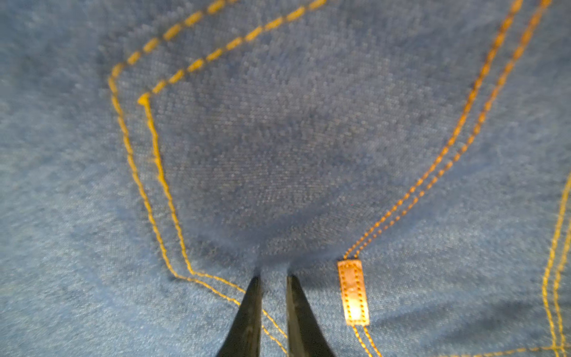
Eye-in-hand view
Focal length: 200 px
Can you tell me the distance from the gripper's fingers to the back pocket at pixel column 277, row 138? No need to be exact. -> 7 cm
